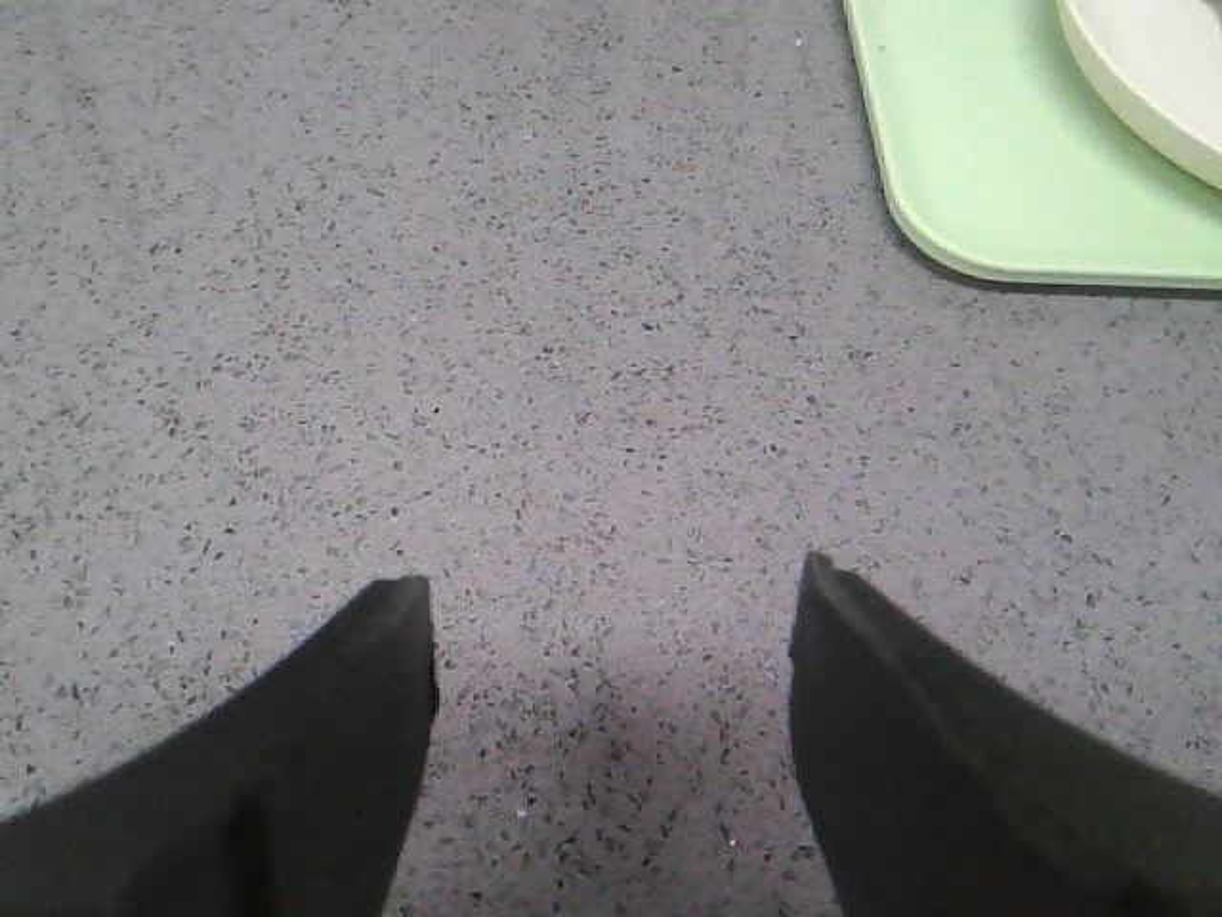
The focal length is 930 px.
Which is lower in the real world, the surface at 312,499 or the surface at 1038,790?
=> The surface at 312,499.
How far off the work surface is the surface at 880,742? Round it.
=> 13 cm.
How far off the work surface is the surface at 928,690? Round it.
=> 14 cm.
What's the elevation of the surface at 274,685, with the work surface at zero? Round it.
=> 13 cm.
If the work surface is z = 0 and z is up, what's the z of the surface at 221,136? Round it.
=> 0 cm.
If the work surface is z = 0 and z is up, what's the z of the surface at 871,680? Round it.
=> 13 cm.
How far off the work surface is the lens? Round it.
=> 23 cm.
